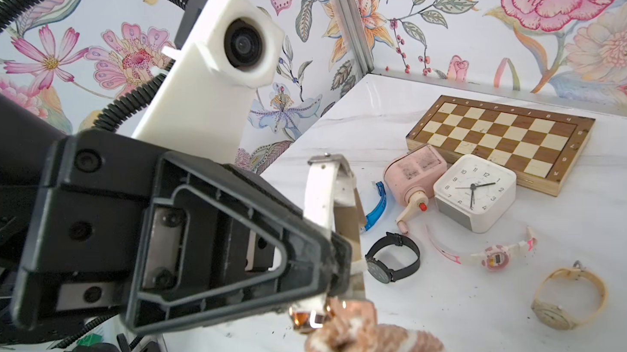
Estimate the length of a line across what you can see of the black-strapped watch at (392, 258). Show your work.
Actual size ≈ 6.6 cm
Edges: (376, 242), (409, 275)
Size in pixels = sqrt((409 - 376)^2 + (275 - 242)^2) = 47 px
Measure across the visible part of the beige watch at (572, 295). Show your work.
Actual size ≈ 7.7 cm
Edges: (548, 326), (592, 272)
Size in pixels = sqrt((592 - 548)^2 + (326 - 272)^2) = 70 px
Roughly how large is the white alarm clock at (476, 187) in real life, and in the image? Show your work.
Actual size ≈ 9.4 cm
Edges: (456, 221), (492, 162)
Size in pixels = sqrt((492 - 456)^2 + (221 - 162)^2) = 69 px
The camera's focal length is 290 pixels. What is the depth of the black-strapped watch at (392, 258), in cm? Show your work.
Depth = focal length * actual size / size in pixels = 290 * 6.6 / 47 = 40.7 cm
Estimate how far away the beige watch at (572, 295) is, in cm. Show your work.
Depth = focal length * actual size / size in pixels = 290 * 7.7 / 70 = 31.9 cm
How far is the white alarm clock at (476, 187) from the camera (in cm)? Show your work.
Depth = focal length * actual size / size in pixels = 290 * 9.4 / 69 = 39.5 cm
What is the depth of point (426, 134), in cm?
51.7
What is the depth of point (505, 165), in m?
0.415
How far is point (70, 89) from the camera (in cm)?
49.2
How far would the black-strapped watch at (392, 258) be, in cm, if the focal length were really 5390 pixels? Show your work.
Depth = focal length * actual size / size in pixels = 5390 * 6.6 / 47 = 756.9 cm
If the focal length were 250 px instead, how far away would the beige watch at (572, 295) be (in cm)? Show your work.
Depth = focal length * actual size / size in pixels = 250 * 7.7 / 70 = 27.5 cm
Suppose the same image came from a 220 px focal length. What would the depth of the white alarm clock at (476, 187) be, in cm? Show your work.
Depth = focal length * actual size / size in pixels = 220 * 9.4 / 69 = 30.0 cm
